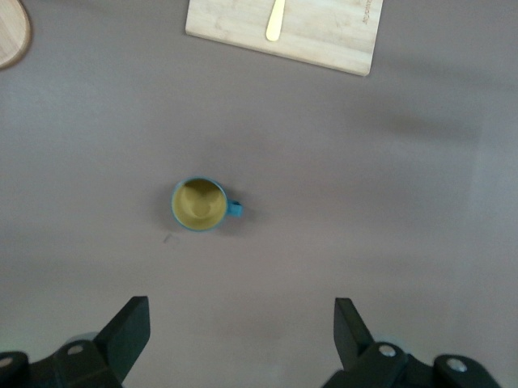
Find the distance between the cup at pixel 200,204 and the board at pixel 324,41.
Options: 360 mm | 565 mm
360 mm
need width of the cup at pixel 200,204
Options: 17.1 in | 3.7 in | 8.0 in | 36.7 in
3.7 in
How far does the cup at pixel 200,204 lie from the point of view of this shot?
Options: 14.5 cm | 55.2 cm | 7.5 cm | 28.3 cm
55.2 cm
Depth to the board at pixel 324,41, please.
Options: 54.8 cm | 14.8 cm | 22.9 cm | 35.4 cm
54.8 cm
